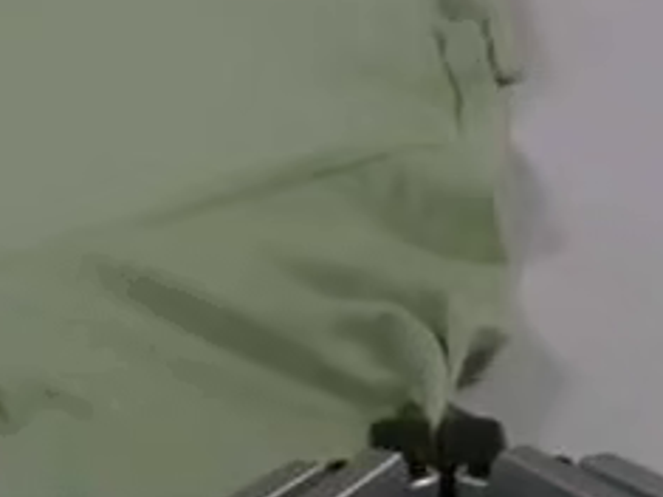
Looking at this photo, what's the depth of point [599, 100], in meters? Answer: It's 0.374 meters away.
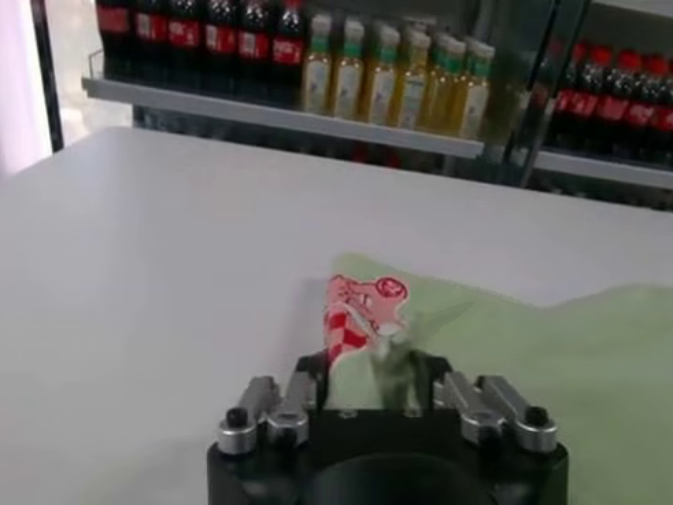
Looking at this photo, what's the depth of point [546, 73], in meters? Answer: It's 0.883 meters away.
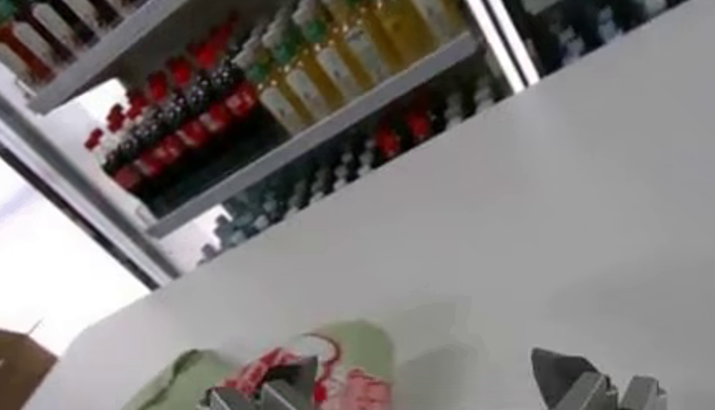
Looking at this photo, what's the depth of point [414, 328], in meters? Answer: It's 0.358 meters away.
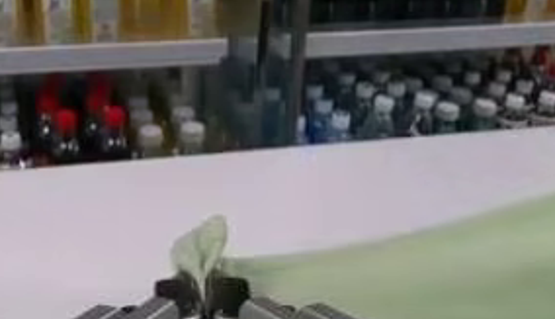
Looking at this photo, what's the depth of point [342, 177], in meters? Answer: It's 0.455 meters away.
